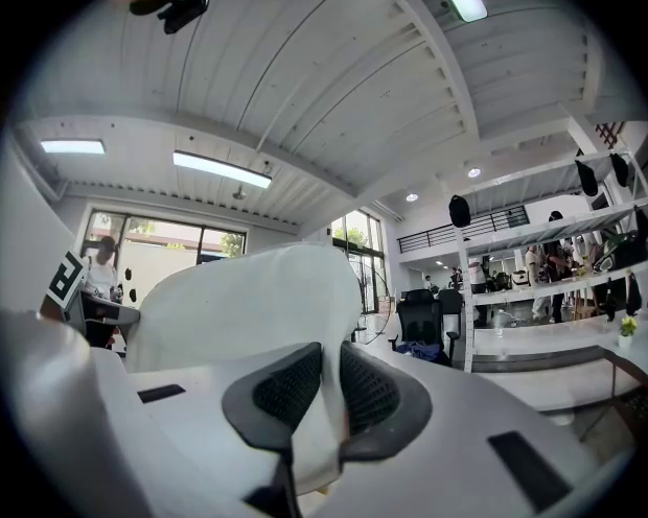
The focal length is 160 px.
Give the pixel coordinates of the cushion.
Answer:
(245,299)

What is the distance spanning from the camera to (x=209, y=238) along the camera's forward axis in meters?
3.113

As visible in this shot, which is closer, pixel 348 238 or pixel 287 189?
pixel 287 189

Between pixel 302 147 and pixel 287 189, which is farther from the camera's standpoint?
pixel 287 189

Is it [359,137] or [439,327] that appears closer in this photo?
[439,327]

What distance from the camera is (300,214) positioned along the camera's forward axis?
3.579m

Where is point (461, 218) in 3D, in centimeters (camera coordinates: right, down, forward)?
(106.7, -31.9, 97.2)

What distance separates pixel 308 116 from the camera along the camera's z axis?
4.555 feet

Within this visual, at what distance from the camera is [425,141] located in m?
1.577

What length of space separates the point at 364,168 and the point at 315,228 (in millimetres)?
1842

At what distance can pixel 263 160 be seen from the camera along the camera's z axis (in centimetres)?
197.5

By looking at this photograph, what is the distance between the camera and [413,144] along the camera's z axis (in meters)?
1.668

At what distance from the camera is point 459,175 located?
14.366ft

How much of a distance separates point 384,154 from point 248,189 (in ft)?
7.577

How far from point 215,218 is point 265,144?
7.138 ft

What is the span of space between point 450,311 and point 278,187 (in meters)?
3.661

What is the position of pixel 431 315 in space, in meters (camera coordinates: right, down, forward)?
(1.235, 0.661, 1.550)

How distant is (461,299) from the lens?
203.0 cm
